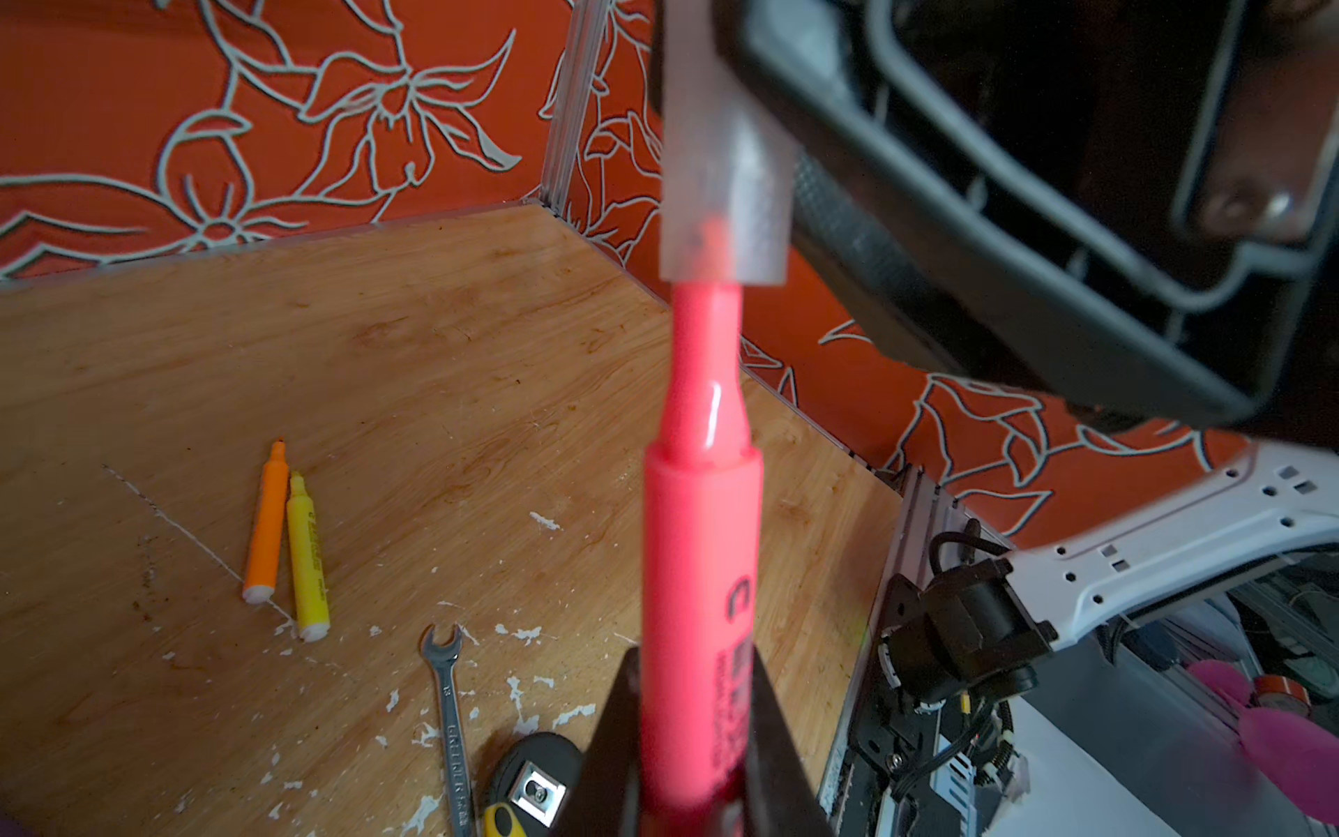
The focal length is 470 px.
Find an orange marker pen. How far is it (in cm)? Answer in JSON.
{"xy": [266, 522], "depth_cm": 32.1}
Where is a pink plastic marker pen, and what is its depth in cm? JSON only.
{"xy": [703, 522], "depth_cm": 5.4}
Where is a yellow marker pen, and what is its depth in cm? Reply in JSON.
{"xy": [307, 559], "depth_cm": 31.5}
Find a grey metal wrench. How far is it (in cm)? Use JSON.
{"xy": [448, 717], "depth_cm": 29.9}
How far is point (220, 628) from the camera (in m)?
0.286
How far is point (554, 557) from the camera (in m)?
0.396
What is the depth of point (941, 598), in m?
0.380
